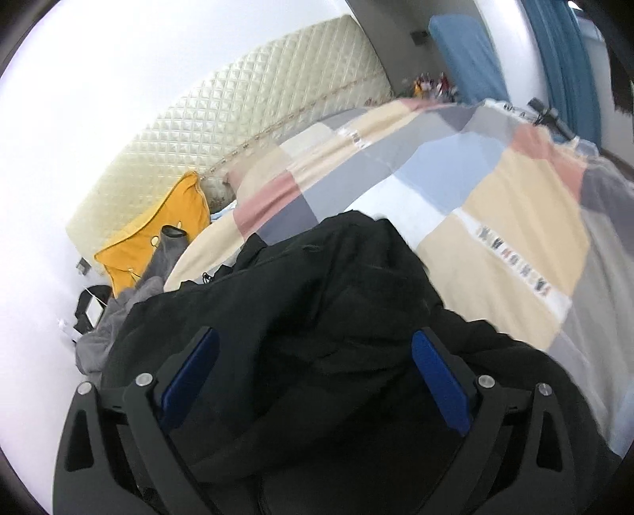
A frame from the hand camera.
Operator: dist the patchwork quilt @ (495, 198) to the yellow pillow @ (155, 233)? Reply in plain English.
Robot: Taking depth into account, the patchwork quilt @ (495, 198) and the yellow pillow @ (155, 233) are 103.2 cm apart.
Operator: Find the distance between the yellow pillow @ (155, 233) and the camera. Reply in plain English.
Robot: Along the camera's viewing axis, the yellow pillow @ (155, 233) is 79.9 cm out.
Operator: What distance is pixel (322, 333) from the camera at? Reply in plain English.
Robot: Relative to the camera, pixel (322, 333) sits at a depth of 18.2 cm.
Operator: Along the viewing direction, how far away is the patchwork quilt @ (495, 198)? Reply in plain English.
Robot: Seen from the camera, the patchwork quilt @ (495, 198) lies at a depth of 30.0 cm.
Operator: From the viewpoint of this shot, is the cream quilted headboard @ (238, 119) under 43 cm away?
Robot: No.
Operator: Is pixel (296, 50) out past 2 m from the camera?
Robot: No.
